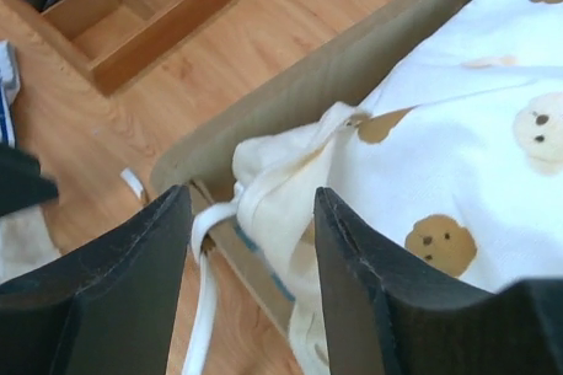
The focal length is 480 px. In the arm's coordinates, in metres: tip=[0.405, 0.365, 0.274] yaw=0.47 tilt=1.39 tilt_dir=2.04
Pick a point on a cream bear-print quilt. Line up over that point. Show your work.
Cream bear-print quilt: at (505, 155)
Spot straight below the gripper: (260, 291)
Offset right in the picture ≈ 0.115 m
Offset up in the picture ≈ 0.045 m
Picture right, in the arm's axes = (cos(yaw), sin(yaw)) = (cos(0.47), sin(0.47)) = (0.892, 0.453)
Picture up, in the arm's axes = (-sin(yaw), cos(yaw)) = (-0.453, 0.892)
Move = offset right · picture right + offset up · picture up = 0.115 · (0.892, 0.453) + 0.045 · (-0.453, 0.892) = (0.082, 0.092) m
New position = tip + move = (0.405, 0.365) + (0.082, 0.092) = (0.487, 0.457) m
Distance to move = √(0.082² + 0.092²) = 0.123 m
Already lined up (within 0.02 m)? 0.123 ≥ 0.02, so no
